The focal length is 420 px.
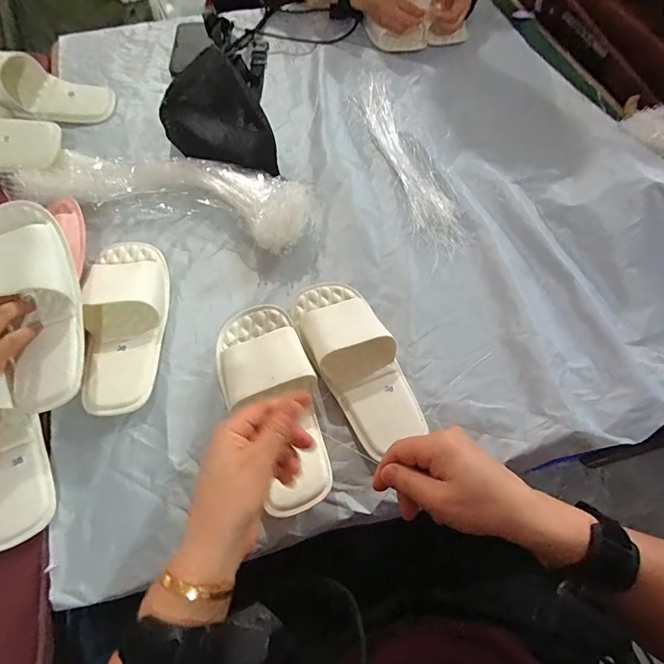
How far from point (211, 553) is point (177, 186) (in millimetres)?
489

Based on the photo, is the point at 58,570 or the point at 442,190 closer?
the point at 58,570

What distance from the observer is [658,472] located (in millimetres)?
1099

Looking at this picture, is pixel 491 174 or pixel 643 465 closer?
pixel 491 174

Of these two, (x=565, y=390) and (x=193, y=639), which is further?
(x=565, y=390)

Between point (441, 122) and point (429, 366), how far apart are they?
451 millimetres

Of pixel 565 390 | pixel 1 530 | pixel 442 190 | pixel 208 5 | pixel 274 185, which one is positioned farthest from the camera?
pixel 208 5

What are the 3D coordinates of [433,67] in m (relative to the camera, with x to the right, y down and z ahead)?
(0.189, -0.491, 0.780)

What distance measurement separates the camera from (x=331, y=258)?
57.1 cm

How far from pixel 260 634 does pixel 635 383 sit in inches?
19.03

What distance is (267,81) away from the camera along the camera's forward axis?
749 mm

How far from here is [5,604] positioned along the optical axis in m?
0.39

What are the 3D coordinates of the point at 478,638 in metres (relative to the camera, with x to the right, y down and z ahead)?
(0.137, 0.287, 0.393)

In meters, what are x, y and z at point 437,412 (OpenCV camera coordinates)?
(0.120, 0.092, 0.480)

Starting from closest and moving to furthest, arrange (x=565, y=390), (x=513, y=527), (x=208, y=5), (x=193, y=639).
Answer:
(x=193, y=639) < (x=513, y=527) < (x=565, y=390) < (x=208, y=5)

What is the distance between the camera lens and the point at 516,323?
1.708ft

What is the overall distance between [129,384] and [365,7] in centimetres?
77.2

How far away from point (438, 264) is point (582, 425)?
10.18 inches

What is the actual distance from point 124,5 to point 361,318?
920mm

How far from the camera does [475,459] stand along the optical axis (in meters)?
0.32

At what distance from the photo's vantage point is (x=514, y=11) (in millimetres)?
876

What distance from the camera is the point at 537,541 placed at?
0.30m

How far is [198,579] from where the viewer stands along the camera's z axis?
26.8 centimetres
